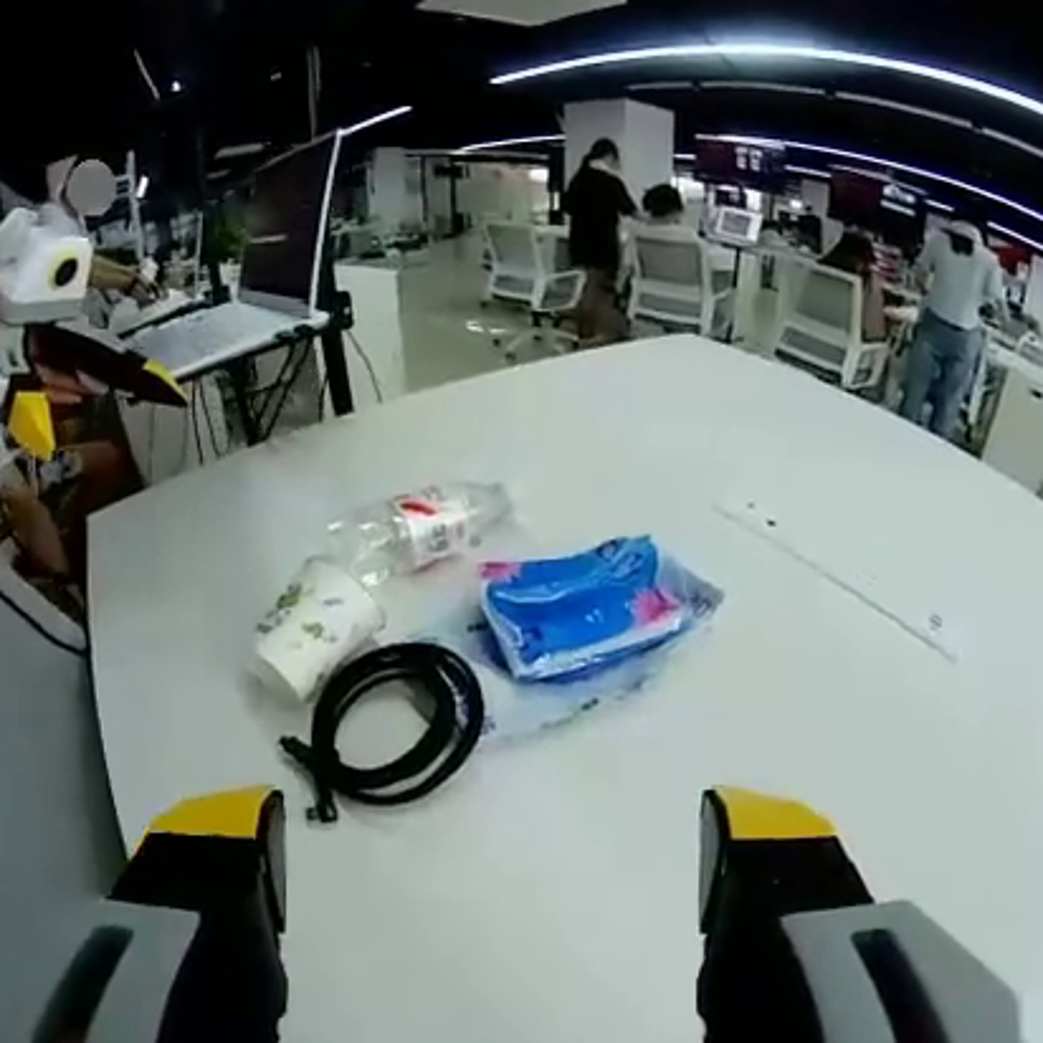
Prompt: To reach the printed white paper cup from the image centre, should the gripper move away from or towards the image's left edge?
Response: Towards.

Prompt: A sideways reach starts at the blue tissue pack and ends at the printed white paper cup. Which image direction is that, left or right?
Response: Left.

